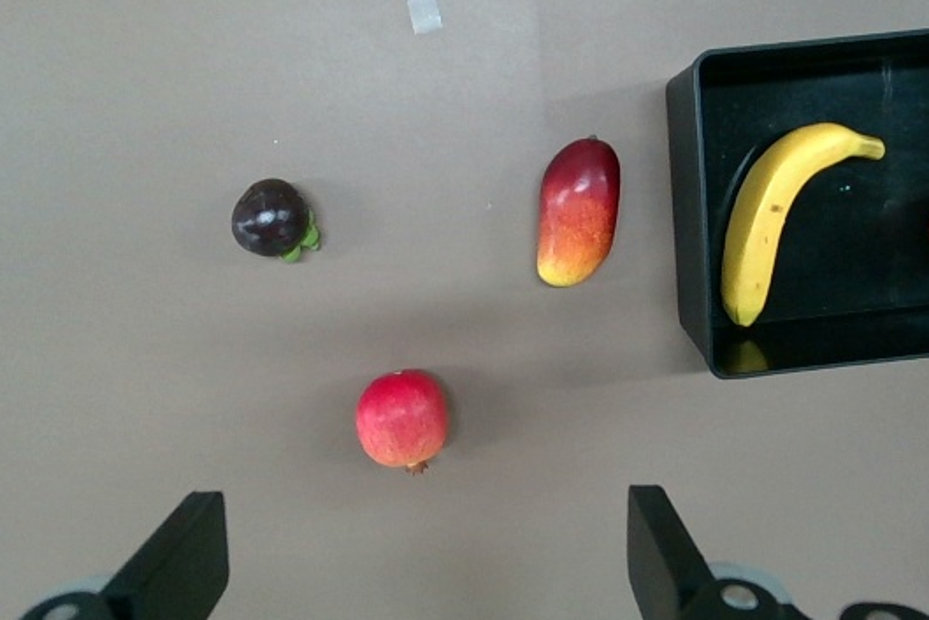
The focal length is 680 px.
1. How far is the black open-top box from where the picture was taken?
Somewhere near 601 mm.
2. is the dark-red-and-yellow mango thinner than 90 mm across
yes
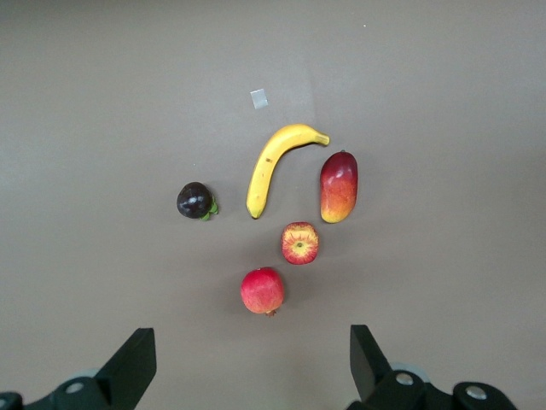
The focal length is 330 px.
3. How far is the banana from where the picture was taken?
Somewhere near 548 mm.
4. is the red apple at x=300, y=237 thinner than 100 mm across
yes
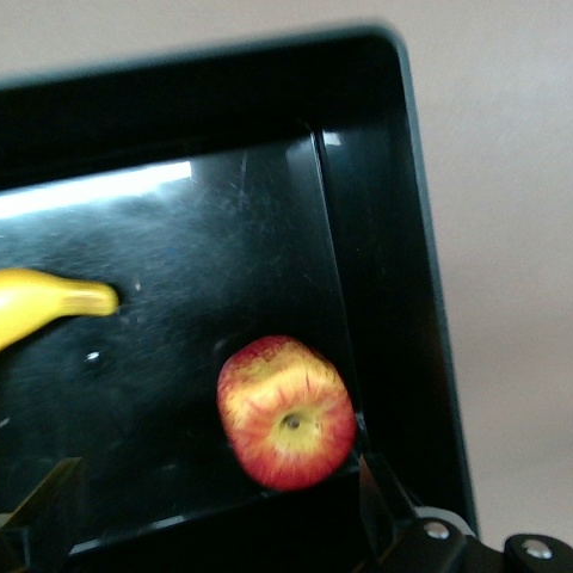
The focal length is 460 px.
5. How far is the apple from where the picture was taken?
Somewhere near 216 mm.
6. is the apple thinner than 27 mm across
no
